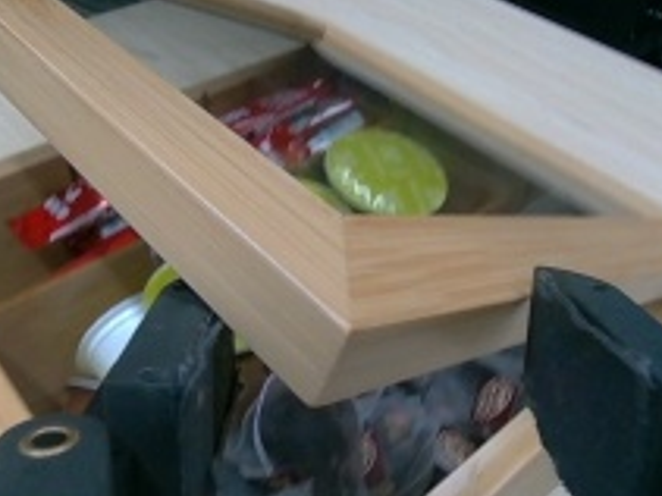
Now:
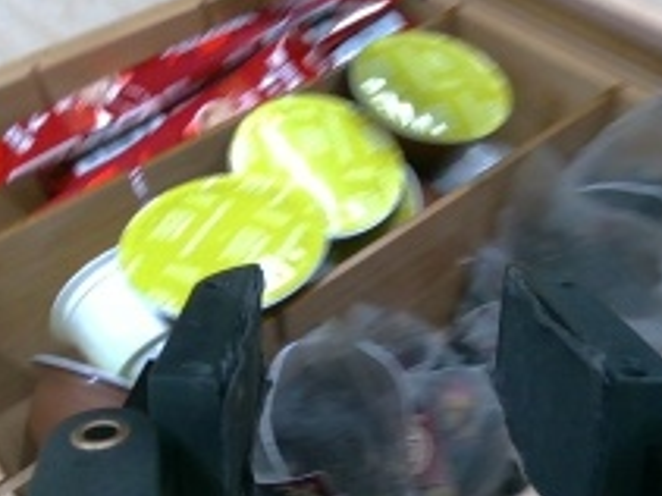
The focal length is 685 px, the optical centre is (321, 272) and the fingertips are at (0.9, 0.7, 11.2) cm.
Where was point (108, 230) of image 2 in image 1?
[125, 285]
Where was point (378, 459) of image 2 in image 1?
[338, 462]
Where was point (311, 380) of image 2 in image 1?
[289, 401]
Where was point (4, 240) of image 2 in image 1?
[49, 288]
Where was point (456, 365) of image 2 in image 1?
[397, 395]
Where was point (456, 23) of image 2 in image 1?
[405, 124]
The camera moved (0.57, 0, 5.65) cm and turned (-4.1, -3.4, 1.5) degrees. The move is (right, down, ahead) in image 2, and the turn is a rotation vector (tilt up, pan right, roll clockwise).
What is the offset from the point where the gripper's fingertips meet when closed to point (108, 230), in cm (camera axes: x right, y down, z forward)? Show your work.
Match in image 1: (125, 285)
Lens distortion: small
Without the rotation = (125, 285) rotated by (4.1, 3.4, -1.5) degrees = (168, 241)
Disparity in x = 168 - 108 = 60 px
Pixels from centre = 168 - 321 = -153 px
Depth = (focal length * move right - pixels from centre * move ahead) / disparity = (685 * 0.57 - (-153) * 5.65) / 60 = (390.45 - (-864.45)) / 60 = 1254.9 / 60 = 20.9 cm
Right of the camera = (x - centre x) * depth / focal length = (108 - 321) * 20.9 / 685 = -6.5 cm
Down from the camera = (y - centre y) * depth / focal length = (230 - 272) * 20.9 / 685 = -1.3 cm
Offset = (right, down, depth) - fingertips = (-6.5, -1.3, 20.9) - (0.9, 0.7, 11.2) = (-7.4, -2.0, 9.7) cm
Between the fingers? no
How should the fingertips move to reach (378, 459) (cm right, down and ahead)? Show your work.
Match in image 1: (338, 462)
Lens distortion: small
Without the rotation = (338, 462) rotated by (4.1, 3.4, -1.5) degrees = (382, 410)
Disparity in y = 410 - 459 = -49 px
Pixels from centre = 410 - 272 = 138 px
Depth = (focal length * move down - pixels from centre * move ahead) / disparity = (685 * 0 - 138 * 5.65) / (-49) = (0 - 779.7) / (-49) = -779.7 / (-49) = 15.9 cm
Right of the camera = (x - centre x) * depth / focal length = (378 - 321) * 15.9 / 685 = 1.3 cm
Down from the camera = (y - centre y) * depth / focal length = (459 - 272) * 15.9 / 685 = 4.3 cm
Offset = (right, down, depth) - fingertips = (1.3, 4.3, 15.9) - (0.9, 0.7, 11.2) = (0.4, 3.6, 4.7) cm
Between the fingers? no
